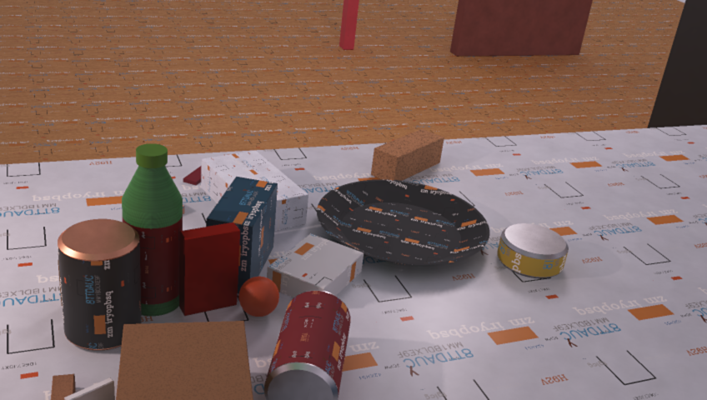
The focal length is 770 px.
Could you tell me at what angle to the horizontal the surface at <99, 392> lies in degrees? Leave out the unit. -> 89
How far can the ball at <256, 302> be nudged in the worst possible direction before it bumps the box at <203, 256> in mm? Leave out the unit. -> 5
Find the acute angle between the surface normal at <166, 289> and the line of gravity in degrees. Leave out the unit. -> 90
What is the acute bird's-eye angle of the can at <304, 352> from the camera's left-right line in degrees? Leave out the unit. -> 85
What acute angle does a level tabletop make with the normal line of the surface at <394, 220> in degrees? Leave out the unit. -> 90
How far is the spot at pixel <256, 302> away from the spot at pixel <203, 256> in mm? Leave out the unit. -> 72
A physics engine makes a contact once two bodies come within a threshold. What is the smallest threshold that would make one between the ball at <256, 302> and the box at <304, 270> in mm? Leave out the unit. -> 25
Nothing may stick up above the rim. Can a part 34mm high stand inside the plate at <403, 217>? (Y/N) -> N.
